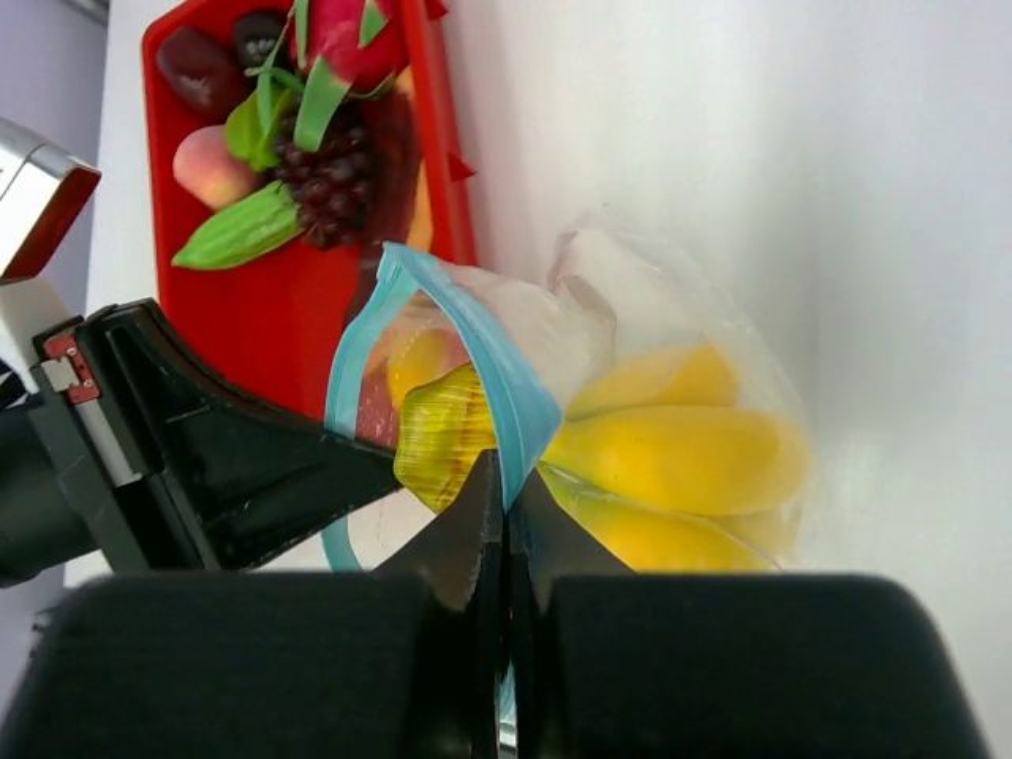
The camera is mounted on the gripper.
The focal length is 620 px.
Does the peach-coloured fruit @ <209, 173> fit in 5 cm of space side to side? Reply YES or NO. NO
Estimate the real-world distance between the red tray @ <264, 320> and the peach-coloured fruit @ <209, 173>. Use centimetres. Number only. 13
